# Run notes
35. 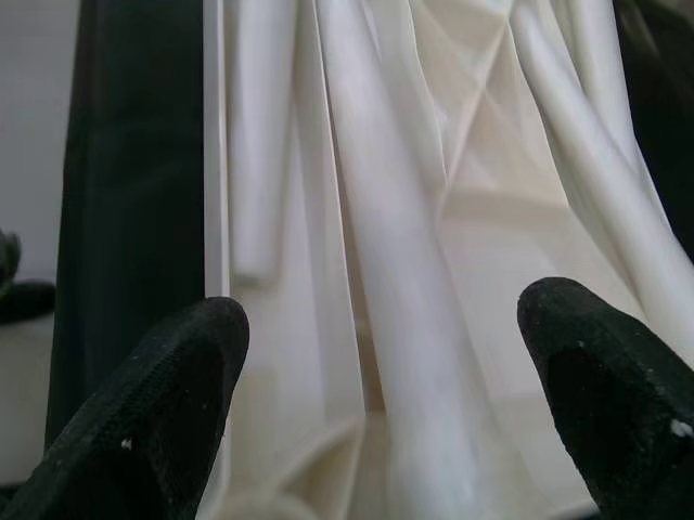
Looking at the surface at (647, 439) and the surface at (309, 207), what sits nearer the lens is the surface at (647, 439).
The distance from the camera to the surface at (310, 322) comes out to 6 inches.
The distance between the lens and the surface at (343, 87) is 6 inches.
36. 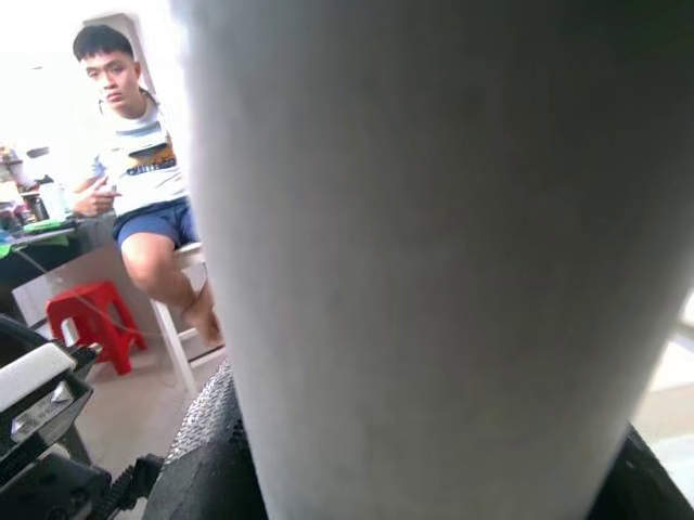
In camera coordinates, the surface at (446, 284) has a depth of 2 inches.
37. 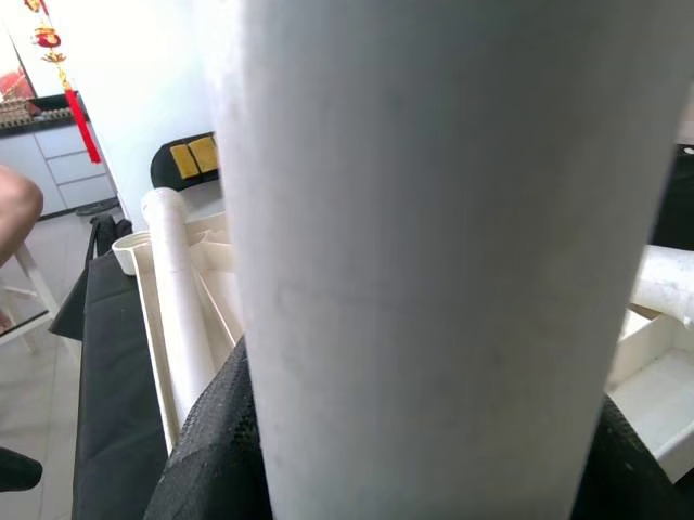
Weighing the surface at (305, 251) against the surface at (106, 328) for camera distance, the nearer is the surface at (305, 251).
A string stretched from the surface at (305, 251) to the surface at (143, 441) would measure 10 inches.
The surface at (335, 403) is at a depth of 2 inches.
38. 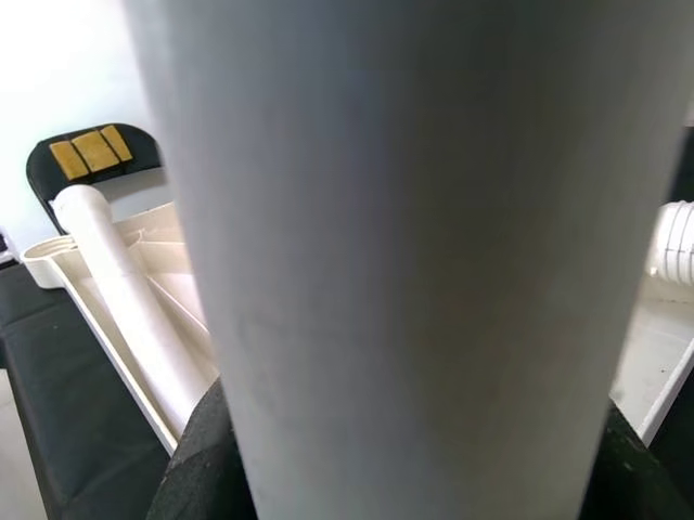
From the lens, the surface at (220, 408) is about 3 inches away.
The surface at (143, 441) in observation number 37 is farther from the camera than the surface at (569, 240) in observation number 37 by 8 inches.
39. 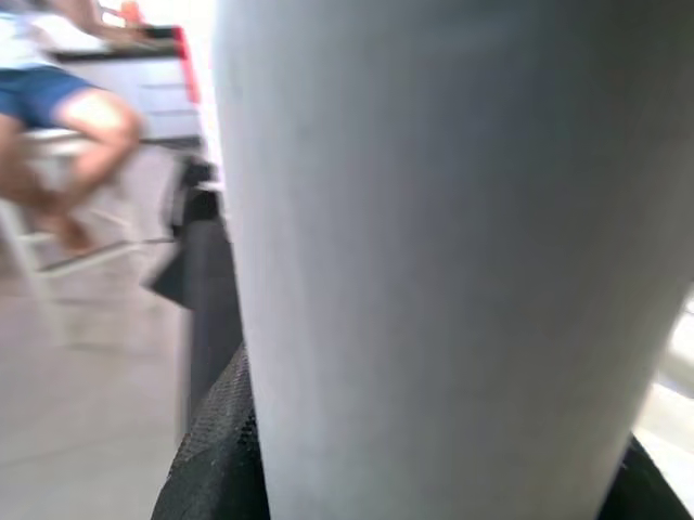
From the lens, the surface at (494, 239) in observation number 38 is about 2 inches away.
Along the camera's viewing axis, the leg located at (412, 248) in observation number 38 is 2 inches out.
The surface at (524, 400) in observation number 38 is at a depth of 2 inches.
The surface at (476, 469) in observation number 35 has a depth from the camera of 5 inches.
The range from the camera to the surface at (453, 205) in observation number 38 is 2 inches.
